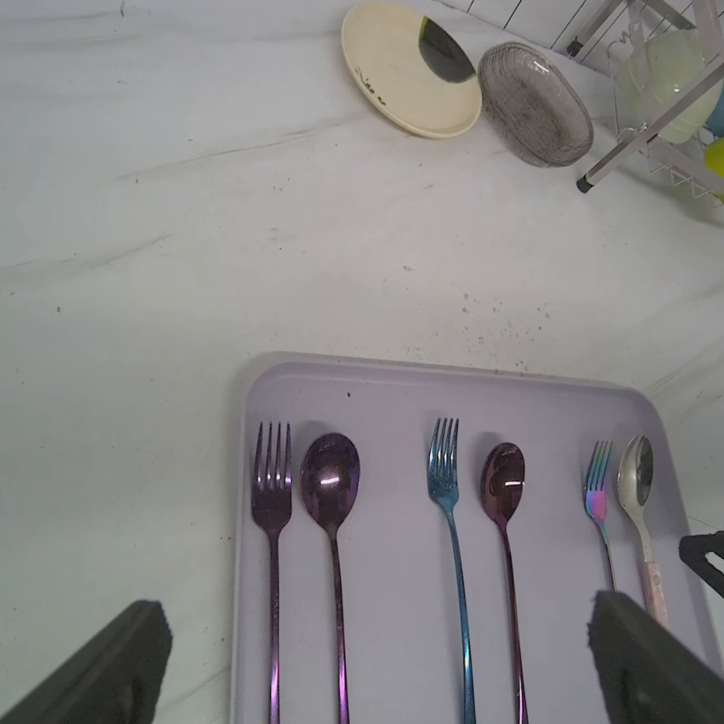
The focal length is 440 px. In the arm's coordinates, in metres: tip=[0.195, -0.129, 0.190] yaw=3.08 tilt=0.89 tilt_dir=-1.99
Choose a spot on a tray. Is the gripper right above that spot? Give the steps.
Tray: pixel (376, 402)
Where the gripper would land: (224, 562)
Gap right in the image ≈ 0.096 m
Gap up in the image ≈ 0.097 m
Image right, in the arm's axes = (cos(yaw), sin(yaw)) = (cos(3.08), sin(3.08)) = (-0.998, 0.062)
Image up, in the arm's axes = (-sin(yaw), cos(yaw)) = (-0.062, -0.998)
Move = gap right × image right + gap up × image up = 0.096 × (-0.998, 0.062) + 0.097 × (-0.062, -0.998) = (-0.102, -0.091) m
Goal = tip + move = (0.195, -0.129) + (-0.102, -0.091) = (0.093, -0.220) m
Distance to move = √((-0.102)² + (-0.091)²) = 0.137 m
Lined up (within 0.02 m)? 0.137 ≥ 0.02, so no
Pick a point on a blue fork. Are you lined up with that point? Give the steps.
Blue fork: pixel (441, 458)
Where the gripper would land: (224, 562)
Gap right in the image ≈ 0.145 m
Gap up in the image ≈ 0.061 m
Image right, in the arm's axes = (cos(yaw), sin(yaw)) = (cos(3.08), sin(3.08)) = (-0.998, 0.062)
Image up, in the arm's axes = (-sin(yaw), cos(yaw)) = (-0.062, -0.998)
Move = gap right × image right + gap up × image up = 0.145 × (-0.998, 0.062) + 0.061 × (-0.062, -0.998) = (-0.148, -0.052) m
Goal = tip + move = (0.195, -0.129) + (-0.148, -0.052) = (0.047, -0.181) m
Distance to move = √((-0.148)² + (-0.052)²) = 0.157 m
Lined up (within 0.02 m)? 0.157 ≥ 0.02, so no
